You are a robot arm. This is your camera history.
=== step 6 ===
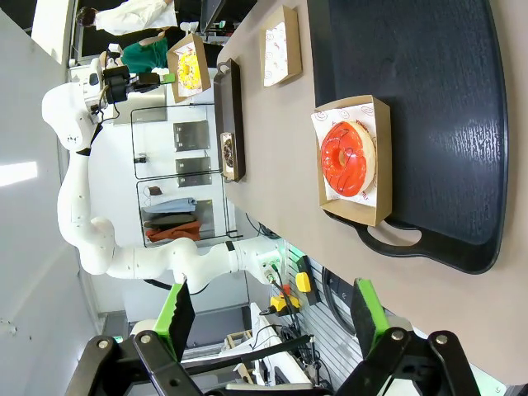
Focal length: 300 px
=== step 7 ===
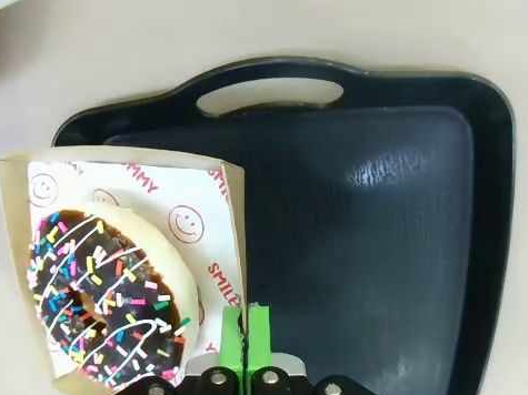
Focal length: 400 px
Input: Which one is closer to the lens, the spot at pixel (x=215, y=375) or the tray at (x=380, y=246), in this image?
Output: The spot at pixel (x=215, y=375) is closer to the camera.
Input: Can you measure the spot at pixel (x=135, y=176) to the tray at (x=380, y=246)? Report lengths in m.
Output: Roughly 0.16m.
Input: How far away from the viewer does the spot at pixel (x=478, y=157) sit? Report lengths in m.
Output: 0.23m, roughly.
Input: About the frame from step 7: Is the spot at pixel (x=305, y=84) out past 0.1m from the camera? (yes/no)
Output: Yes
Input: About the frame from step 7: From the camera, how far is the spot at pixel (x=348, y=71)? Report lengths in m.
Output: About 0.20m from the camera.
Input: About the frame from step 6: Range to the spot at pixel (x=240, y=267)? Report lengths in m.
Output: That's 1.06m.
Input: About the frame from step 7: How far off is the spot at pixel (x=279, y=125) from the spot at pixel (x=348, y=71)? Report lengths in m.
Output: Looks like 0.06m.
